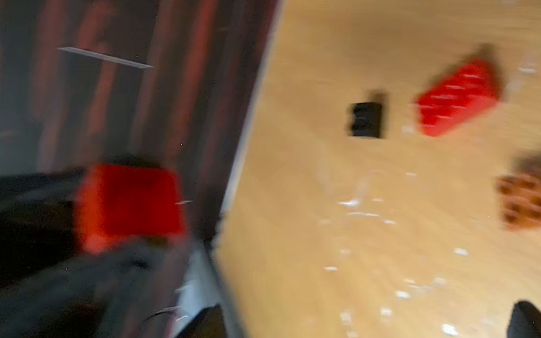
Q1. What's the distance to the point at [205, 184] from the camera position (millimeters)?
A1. about 754 mm

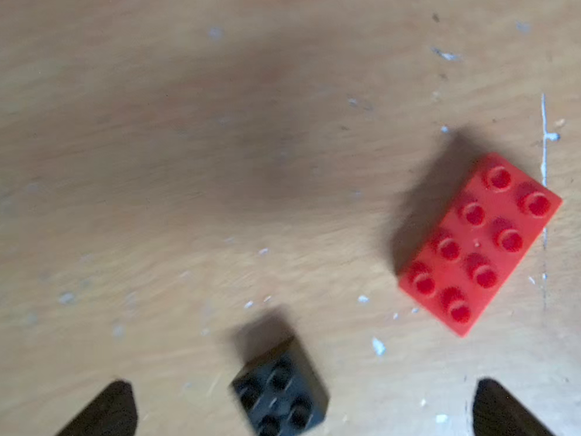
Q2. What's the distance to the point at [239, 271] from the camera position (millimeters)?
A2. about 195 mm

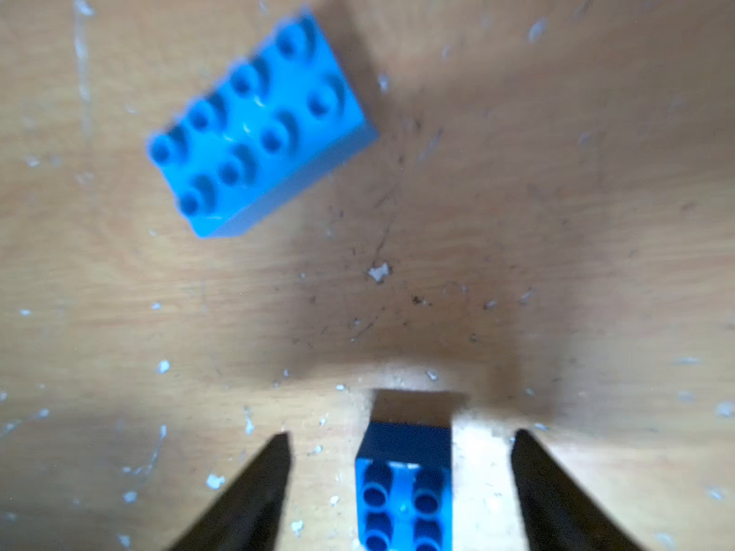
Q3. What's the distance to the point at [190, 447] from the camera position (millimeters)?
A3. about 143 mm

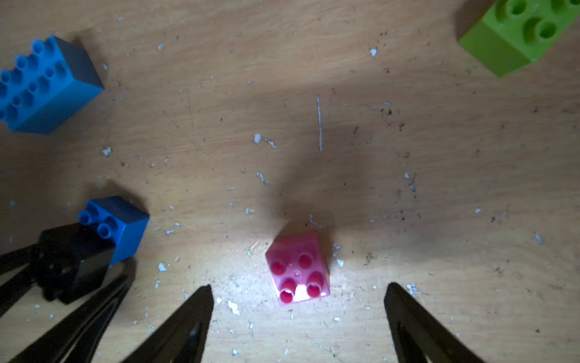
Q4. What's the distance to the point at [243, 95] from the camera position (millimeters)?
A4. about 136 mm

